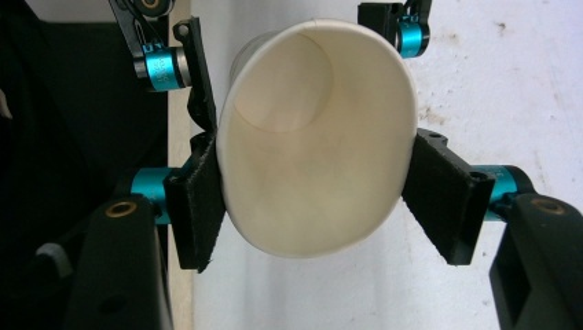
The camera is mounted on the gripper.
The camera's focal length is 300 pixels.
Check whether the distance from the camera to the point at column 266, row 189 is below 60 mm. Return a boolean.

False

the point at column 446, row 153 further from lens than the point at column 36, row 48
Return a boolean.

False

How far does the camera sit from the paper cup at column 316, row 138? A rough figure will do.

154 mm

